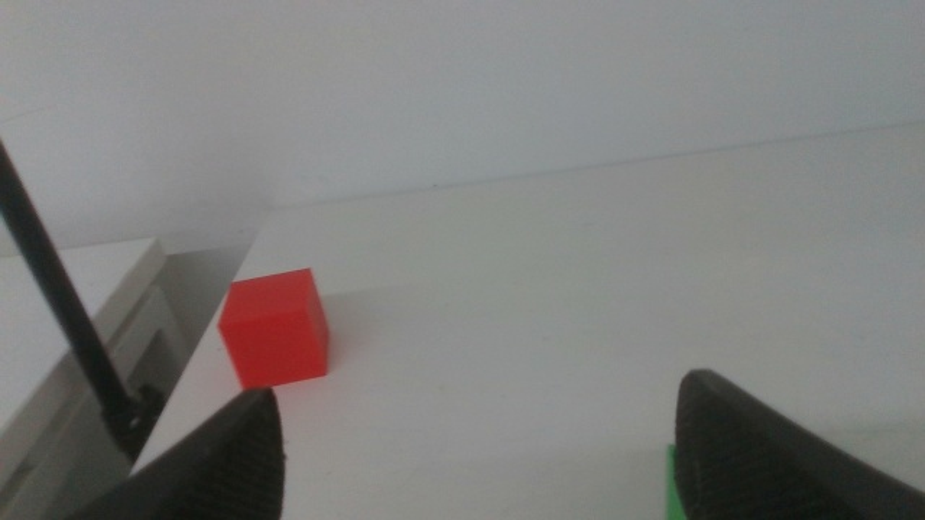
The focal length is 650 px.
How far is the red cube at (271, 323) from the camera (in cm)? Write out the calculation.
Real span ≈ 7.2 cm
Edge pixels: (263, 276), (283, 384)
Apparent span = √((283 − 263)² + (384 − 276)²) = 110 px
Distance = focal length × real span / apparent span = 650 × 7.2 / 110 = 42.5 cm
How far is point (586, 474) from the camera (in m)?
0.328
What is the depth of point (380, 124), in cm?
63.6
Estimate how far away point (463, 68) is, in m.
0.610
